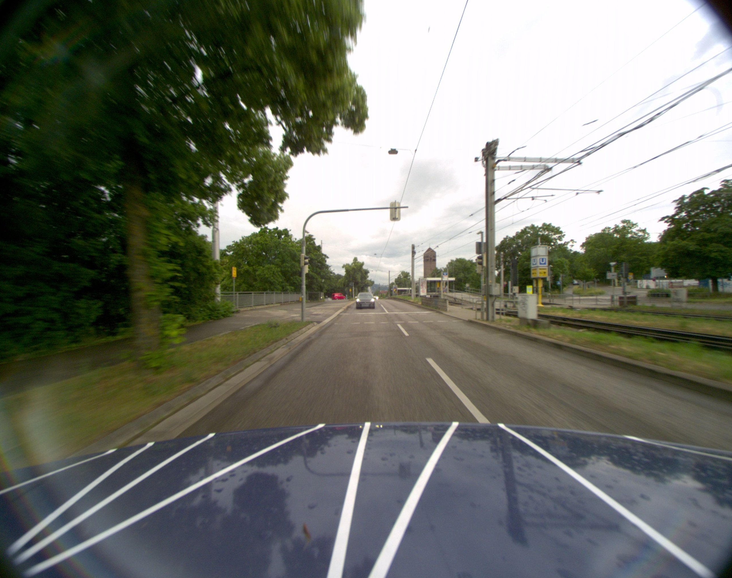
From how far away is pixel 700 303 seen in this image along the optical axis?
21676mm

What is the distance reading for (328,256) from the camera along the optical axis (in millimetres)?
38995

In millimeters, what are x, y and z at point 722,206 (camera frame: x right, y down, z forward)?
(37801, -8728, 27386)

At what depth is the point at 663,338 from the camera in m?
8.37

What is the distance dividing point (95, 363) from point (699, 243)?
167 ft

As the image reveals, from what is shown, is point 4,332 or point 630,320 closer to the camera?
point 4,332

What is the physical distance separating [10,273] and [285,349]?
6.06m

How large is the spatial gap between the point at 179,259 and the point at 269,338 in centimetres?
449

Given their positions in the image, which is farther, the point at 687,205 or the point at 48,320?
the point at 687,205

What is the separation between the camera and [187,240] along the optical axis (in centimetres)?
956

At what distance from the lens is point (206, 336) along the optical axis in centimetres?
927

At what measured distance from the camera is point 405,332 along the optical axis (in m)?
9.96

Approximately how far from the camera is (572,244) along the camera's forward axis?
2080 inches

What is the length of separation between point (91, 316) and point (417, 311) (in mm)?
16613

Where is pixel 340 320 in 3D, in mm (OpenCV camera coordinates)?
(-1422, 1800, 14493)

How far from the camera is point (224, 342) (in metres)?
8.23

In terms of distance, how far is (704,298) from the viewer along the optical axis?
917 inches

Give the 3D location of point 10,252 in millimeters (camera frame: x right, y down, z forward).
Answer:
(-7382, -761, 5473)

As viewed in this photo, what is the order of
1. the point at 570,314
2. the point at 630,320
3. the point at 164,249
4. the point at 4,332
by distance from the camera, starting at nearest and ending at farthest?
the point at 164,249 → the point at 4,332 → the point at 630,320 → the point at 570,314

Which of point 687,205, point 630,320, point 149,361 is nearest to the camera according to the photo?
point 149,361

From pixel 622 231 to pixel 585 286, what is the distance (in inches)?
1717

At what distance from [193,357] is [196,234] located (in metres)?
7.36

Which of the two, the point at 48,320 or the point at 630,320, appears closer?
the point at 48,320
